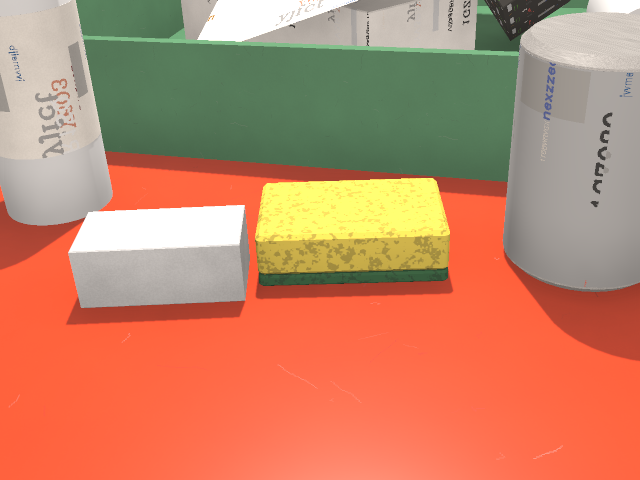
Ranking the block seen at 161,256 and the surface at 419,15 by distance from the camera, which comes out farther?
My answer is the surface at 419,15.
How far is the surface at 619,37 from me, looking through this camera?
328 mm.
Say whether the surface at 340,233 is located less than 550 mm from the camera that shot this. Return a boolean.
True
